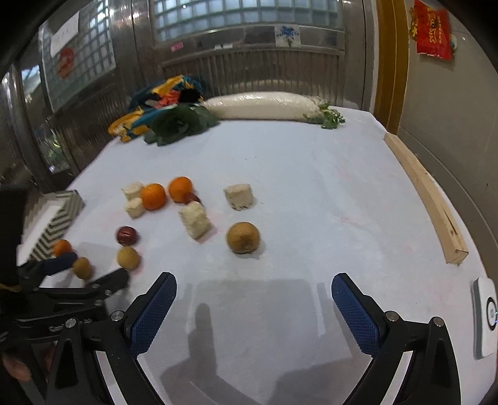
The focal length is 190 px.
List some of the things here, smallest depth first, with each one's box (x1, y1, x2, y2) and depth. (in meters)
brown round fruit: [226, 222, 260, 254], 0.154 m
white tofu cube: [179, 201, 212, 240], 0.169 m
brown round fruit: [116, 226, 138, 246], 0.175 m
white tofu cube: [224, 184, 254, 211], 0.196 m
brown round fruit: [183, 192, 202, 205], 0.204 m
white tofu cube: [125, 198, 145, 219], 0.205 m
small orange fruit: [141, 183, 167, 211], 0.206 m
small orange fruit: [168, 177, 193, 203], 0.211 m
white tofu cube: [122, 182, 143, 201], 0.230 m
green leafy vegetable: [304, 102, 345, 129], 0.351 m
green leafy vegetable: [144, 103, 218, 146], 0.367 m
white radish: [203, 92, 321, 121], 0.373 m

